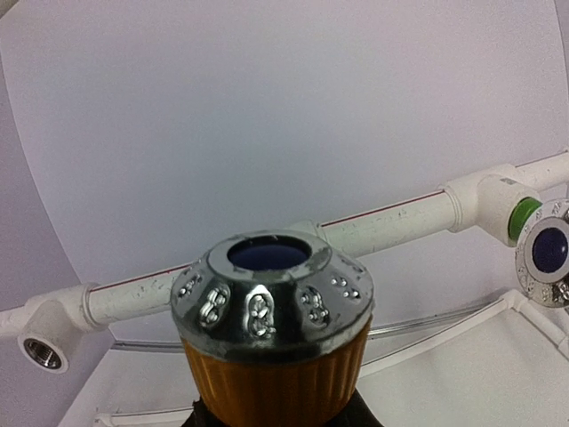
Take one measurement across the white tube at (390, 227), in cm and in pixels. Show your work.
True size ≈ 2.3 cm
Opposite edges: (384, 207), (395, 245)
Size in the image = sqrt((395 - 384)^2 + (245 - 207)^2) = 40 px
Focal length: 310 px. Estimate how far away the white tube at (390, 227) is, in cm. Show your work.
Depth = focal length * true size / size in the image = 310 * 2.3 / 40 = 17.8 cm
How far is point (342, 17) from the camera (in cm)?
39.1
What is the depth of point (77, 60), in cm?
46.6
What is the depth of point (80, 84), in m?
0.48
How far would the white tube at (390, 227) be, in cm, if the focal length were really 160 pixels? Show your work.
Depth = focal length * true size / size in the image = 160 * 2.3 / 40 = 9.2 cm
